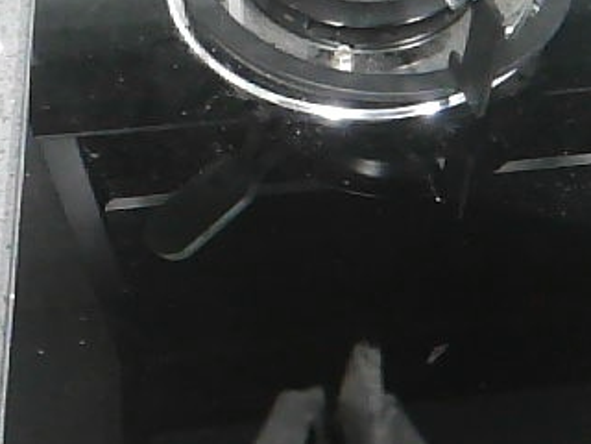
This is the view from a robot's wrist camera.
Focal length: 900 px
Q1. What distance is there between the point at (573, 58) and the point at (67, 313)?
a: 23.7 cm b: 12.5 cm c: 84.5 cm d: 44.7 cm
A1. a

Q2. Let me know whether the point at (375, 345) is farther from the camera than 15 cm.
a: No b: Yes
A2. b

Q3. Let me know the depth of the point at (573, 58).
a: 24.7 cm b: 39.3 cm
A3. b

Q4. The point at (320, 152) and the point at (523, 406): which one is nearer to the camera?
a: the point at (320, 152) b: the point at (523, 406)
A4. b

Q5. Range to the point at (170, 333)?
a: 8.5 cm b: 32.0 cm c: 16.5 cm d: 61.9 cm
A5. b

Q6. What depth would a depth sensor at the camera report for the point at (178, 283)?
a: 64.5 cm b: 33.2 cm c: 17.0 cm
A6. b

